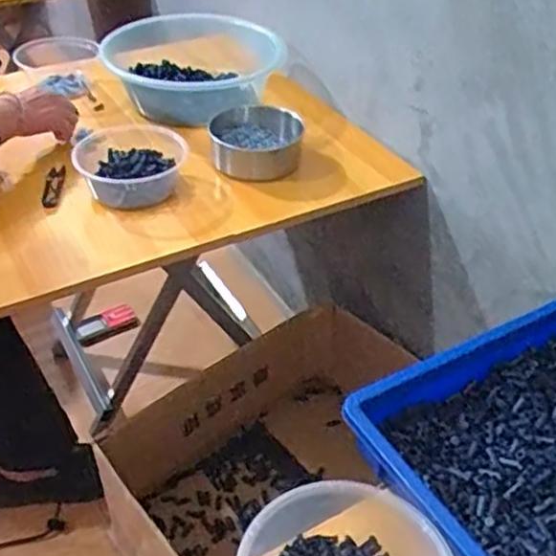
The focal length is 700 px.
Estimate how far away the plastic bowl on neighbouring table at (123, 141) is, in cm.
96.6
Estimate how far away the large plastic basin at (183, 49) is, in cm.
115.6
